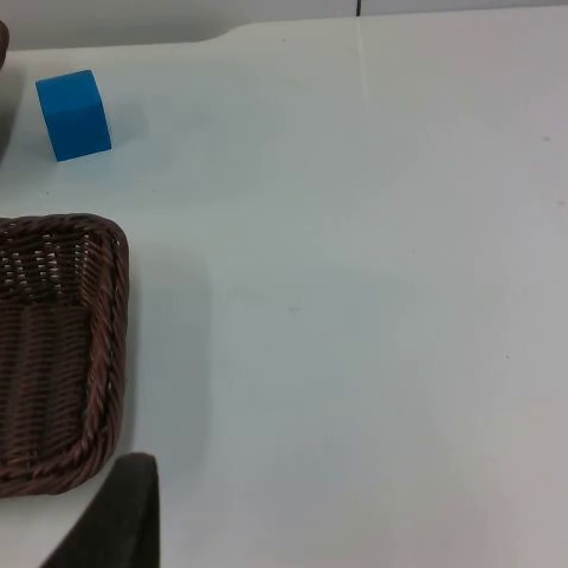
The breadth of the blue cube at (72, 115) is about 4.9 centimetres.
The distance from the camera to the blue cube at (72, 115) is 58.9 centimetres.
